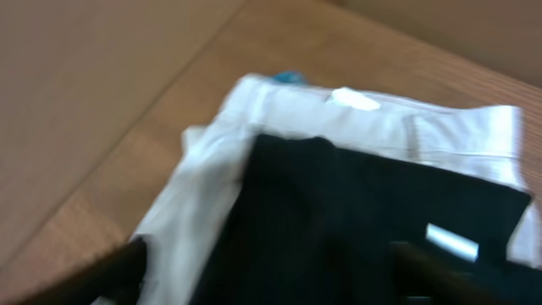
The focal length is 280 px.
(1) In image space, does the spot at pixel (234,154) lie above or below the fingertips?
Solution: The spot at pixel (234,154) appears above the fingertips in the photo.
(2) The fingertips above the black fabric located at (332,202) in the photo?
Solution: No.
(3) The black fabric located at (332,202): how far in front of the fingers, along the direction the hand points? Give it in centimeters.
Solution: Approx. 5.4 cm.
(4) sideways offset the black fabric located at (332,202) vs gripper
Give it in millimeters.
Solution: About 34 mm to the right, I think.
